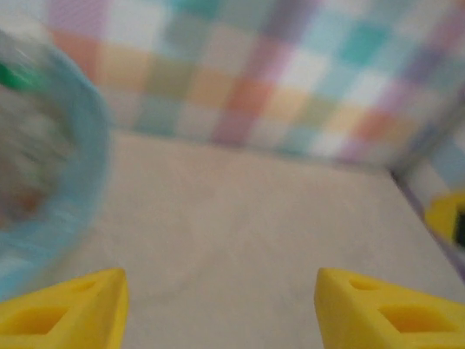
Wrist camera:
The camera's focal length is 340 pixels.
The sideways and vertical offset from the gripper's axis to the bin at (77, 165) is 111mm to the left and 50mm down.
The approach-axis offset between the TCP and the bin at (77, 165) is 169mm.
